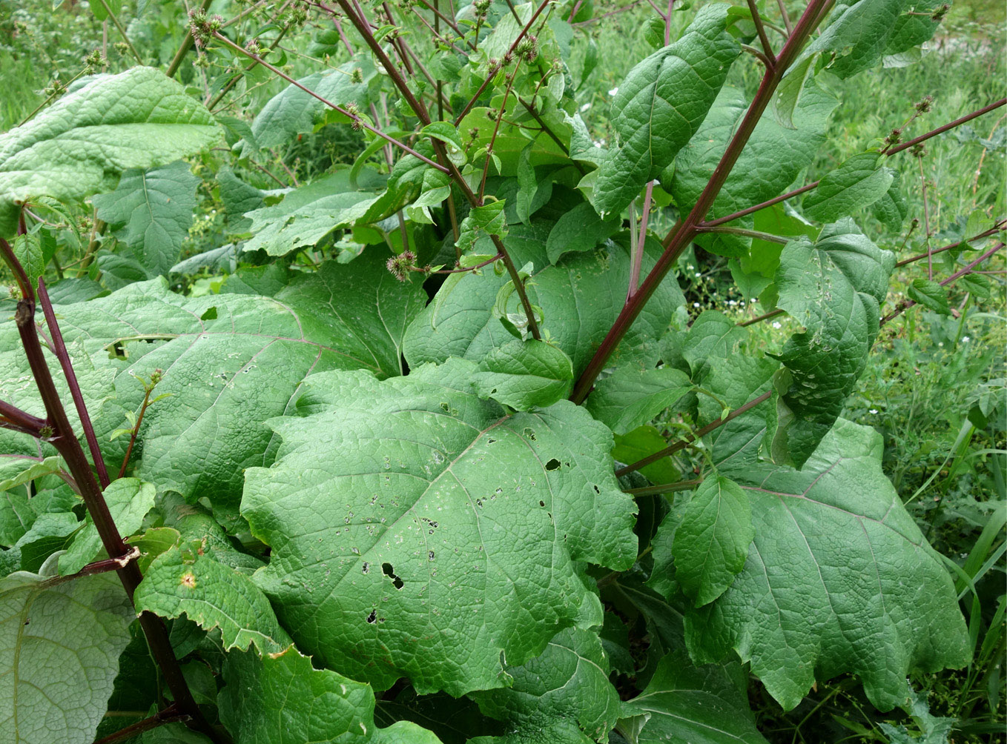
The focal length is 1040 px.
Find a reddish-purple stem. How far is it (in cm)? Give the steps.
Position in the image: (73, 382)
Edges: (38, 279), (107, 486)
Size in pixels = sqrt((107 - 38)^2 + (486 - 279)^2) = 218 px
Real size ≈ 13.0 cm
Depth = focal length * real size / size in pixels = 1040 * 13.0 / 218 = 62.0 cm
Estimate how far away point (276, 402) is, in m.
0.811
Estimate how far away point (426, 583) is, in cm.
65.5
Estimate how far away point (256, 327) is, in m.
0.870
